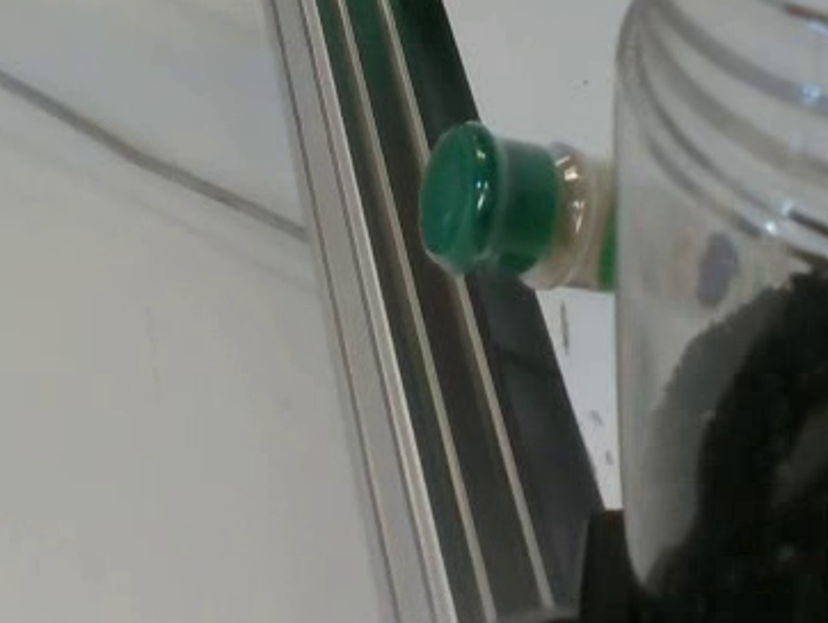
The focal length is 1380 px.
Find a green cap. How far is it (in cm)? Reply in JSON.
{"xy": [490, 188], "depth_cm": 33.7}
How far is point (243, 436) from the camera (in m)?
0.658
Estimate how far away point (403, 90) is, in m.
0.762
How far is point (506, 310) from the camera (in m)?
0.720
